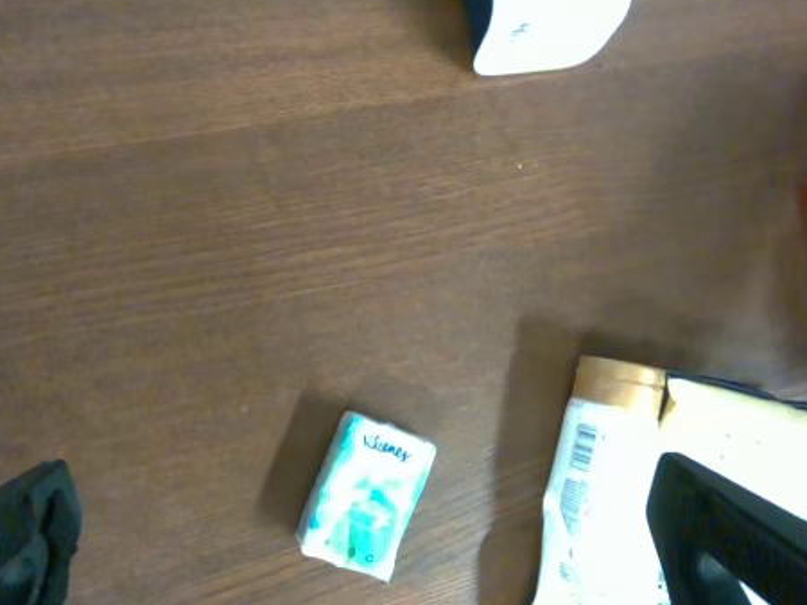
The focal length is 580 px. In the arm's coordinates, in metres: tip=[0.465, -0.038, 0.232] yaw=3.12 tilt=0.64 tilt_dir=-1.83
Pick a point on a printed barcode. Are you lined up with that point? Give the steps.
Printed barcode: at (587, 431)
Spot straight below the gripper: (292, 410)
Offset right in the picture: about 0.167 m
Offset up in the picture: about -0.011 m
Picture right, in the arm's axes = (cos(yaw), sin(yaw)) = (cos(3.12), sin(3.12)) = (-1.000, 0.022)
Picture up, in the arm's axes = (-sin(yaw), cos(yaw)) = (-0.022, -1.000)
Move = offset right * picture right + offset up * picture up = 0.167 * (-1.000, 0.022) + (-0.011) * (-0.022, -1.000) = (-0.167, 0.015) m
Goal = tip + move = (0.465, -0.038) + (-0.167, 0.015) = (0.298, -0.023) m
Length of the move = sqrt((-0.167)^2 + 0.015^2) = 0.168 m
Lined up (within 0.02 m)? 0.168 >= 0.02, so no
